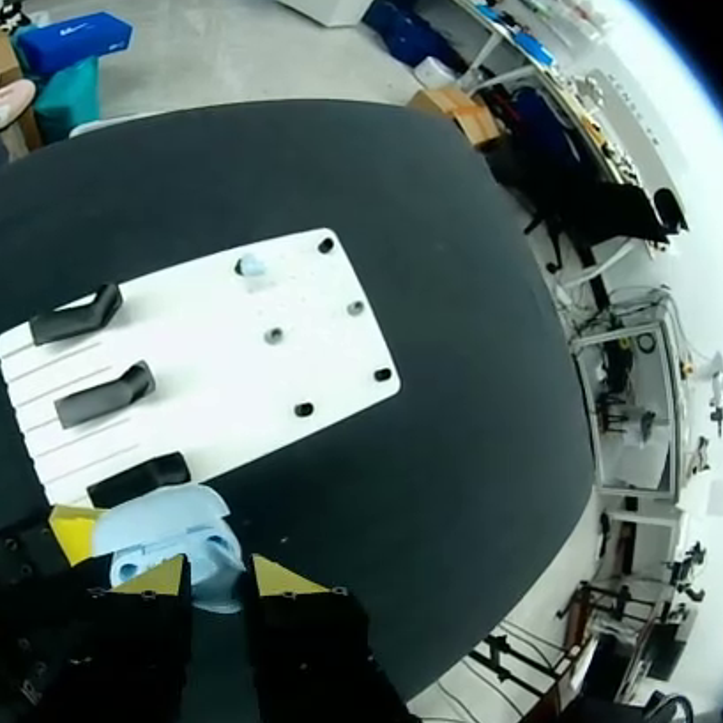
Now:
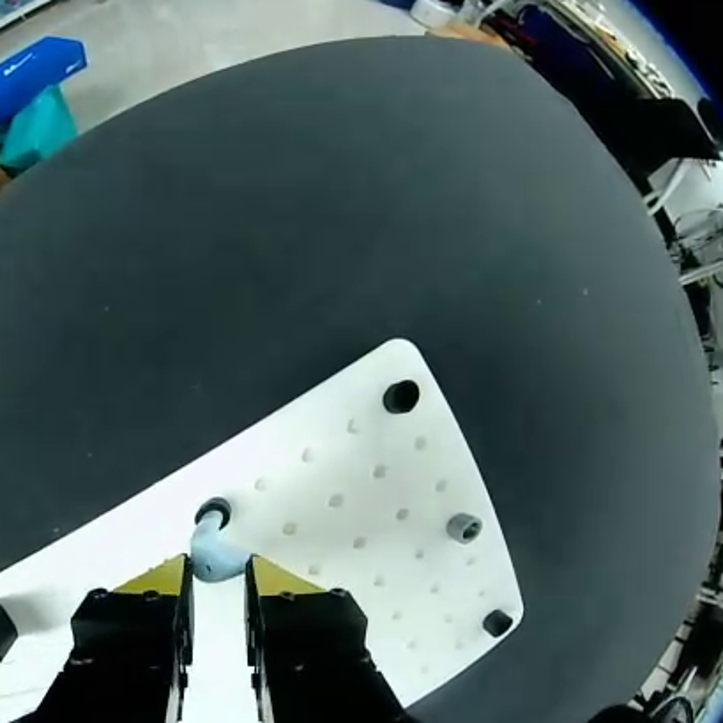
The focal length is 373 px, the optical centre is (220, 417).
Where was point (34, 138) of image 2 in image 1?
[71, 96]
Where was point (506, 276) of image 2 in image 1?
[387, 224]
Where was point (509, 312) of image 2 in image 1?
[386, 238]
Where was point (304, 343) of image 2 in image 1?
[286, 222]
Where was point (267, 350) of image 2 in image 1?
[270, 220]
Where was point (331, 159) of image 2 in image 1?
[311, 158]
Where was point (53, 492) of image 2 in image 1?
[155, 254]
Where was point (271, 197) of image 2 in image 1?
[281, 166]
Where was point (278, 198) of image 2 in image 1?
[284, 167]
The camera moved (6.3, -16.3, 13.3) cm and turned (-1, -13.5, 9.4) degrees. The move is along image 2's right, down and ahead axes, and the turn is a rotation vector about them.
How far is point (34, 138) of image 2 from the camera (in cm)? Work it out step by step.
Same point in image 1: (71, 96)
Lens distortion: too large to triangulate
Estimated depth: about 64.1 cm
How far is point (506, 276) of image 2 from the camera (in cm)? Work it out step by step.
Same point in image 1: (387, 224)
Lens distortion: too large to triangulate
Estimated depth: about 13.4 cm
